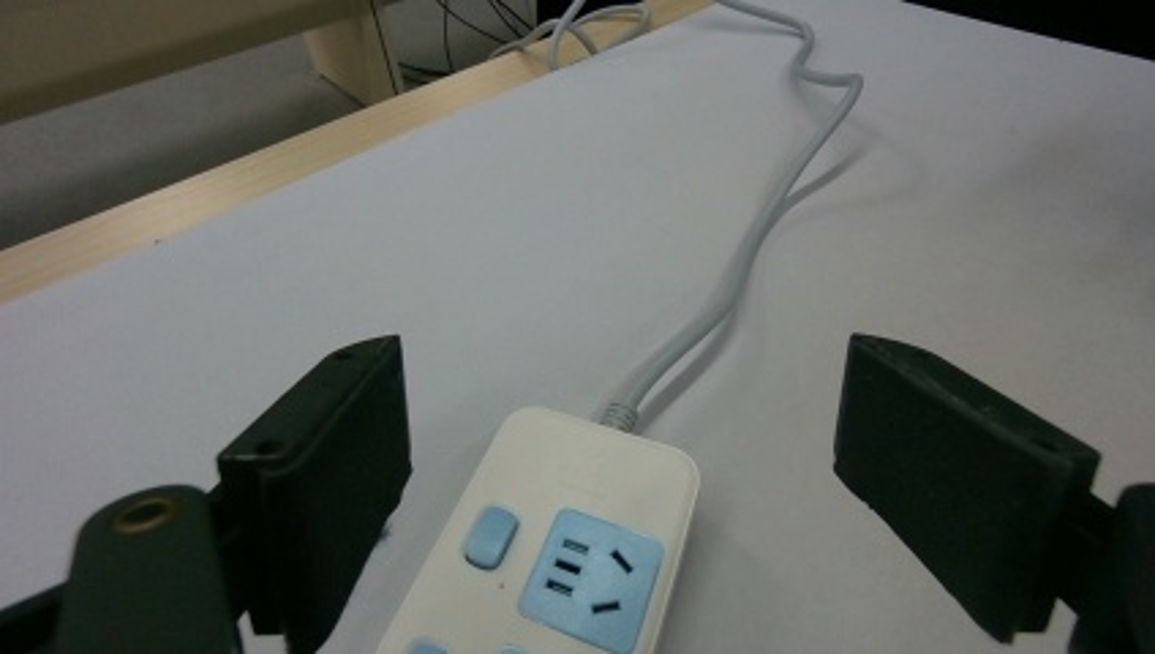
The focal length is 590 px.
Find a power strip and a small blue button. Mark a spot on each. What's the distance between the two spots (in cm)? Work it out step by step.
Power strip: at (546, 573), depth ≈ 17.1 cm
Small blue button: at (494, 527), depth ≈ 18.0 cm
Gap in the image plane ≈ 1.9 cm
Depth gap = 18.0 − 17.1 = 0.9 cm
Total distance = √(gap in the image plane² + depth gap²) = √(1.9² + 0.9²) = 2.1 cm
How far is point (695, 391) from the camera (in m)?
0.25
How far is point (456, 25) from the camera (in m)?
1.83
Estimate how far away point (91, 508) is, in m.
0.22
